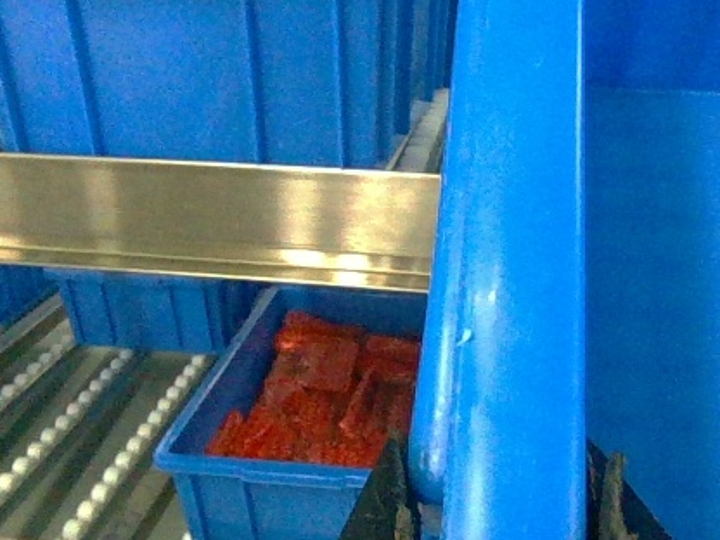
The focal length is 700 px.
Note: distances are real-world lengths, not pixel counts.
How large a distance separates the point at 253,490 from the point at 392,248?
0.441 meters

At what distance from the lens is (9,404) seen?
1.275m

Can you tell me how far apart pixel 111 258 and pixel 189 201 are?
0.100 meters

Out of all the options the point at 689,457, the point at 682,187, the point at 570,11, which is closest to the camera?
the point at 570,11

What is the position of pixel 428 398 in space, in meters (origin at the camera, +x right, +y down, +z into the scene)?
(0.008, 0.016, 0.083)

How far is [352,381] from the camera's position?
1.140 meters

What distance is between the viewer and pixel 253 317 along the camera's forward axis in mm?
1181

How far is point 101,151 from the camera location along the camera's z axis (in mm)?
585

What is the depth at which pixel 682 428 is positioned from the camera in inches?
8.91

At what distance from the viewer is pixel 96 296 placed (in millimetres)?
1376

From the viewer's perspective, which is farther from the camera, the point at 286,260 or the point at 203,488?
the point at 203,488

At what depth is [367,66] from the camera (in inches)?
20.29

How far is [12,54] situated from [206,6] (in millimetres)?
162

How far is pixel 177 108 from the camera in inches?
21.78

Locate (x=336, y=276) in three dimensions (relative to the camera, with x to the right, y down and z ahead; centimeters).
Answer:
(-1.8, 0.5, 59.0)

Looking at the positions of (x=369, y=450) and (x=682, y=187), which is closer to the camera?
(x=682, y=187)

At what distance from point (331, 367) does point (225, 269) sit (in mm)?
575

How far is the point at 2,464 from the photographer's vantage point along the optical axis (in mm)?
1154

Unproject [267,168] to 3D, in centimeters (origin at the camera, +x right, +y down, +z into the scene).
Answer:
(-6.9, -7.7, 54.5)

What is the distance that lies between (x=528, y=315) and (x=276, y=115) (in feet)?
1.593

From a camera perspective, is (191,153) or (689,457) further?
(191,153)

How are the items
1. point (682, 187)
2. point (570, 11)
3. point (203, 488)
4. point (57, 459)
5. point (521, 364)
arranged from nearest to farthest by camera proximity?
1. point (521, 364)
2. point (570, 11)
3. point (682, 187)
4. point (203, 488)
5. point (57, 459)
